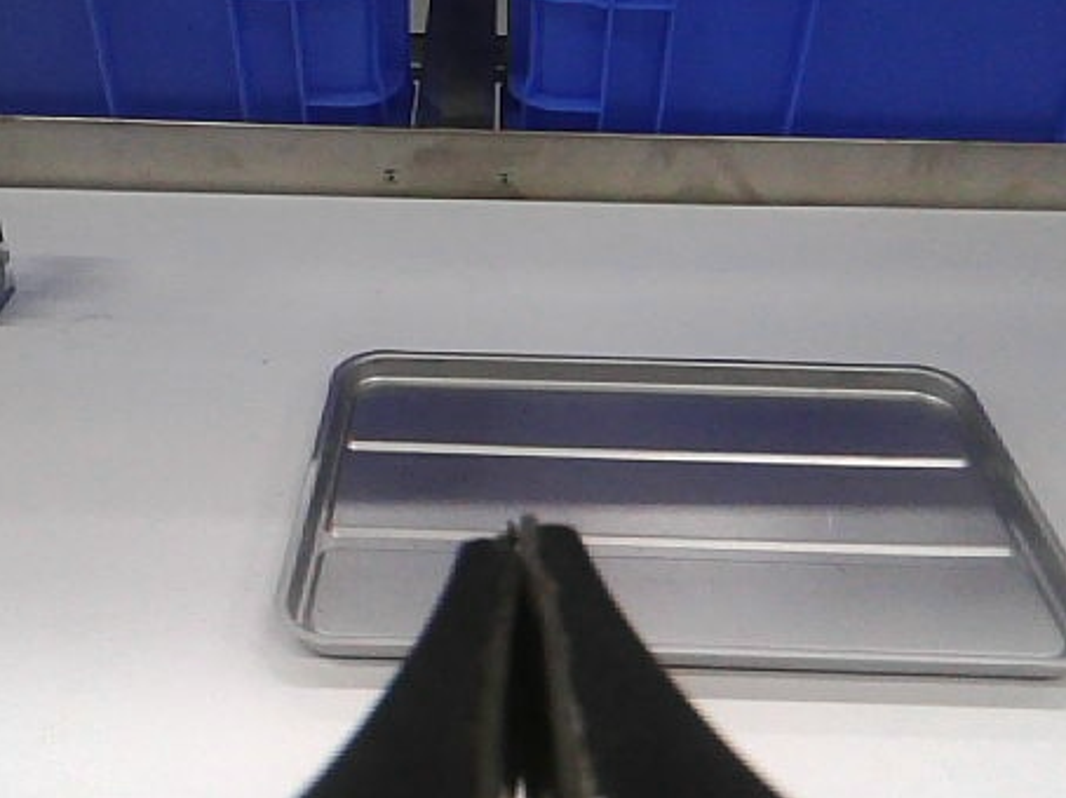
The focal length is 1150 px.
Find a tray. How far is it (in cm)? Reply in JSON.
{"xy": [696, 602], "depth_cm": 34.5}
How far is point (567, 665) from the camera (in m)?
0.086
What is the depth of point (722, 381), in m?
0.440
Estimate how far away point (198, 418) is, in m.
0.420
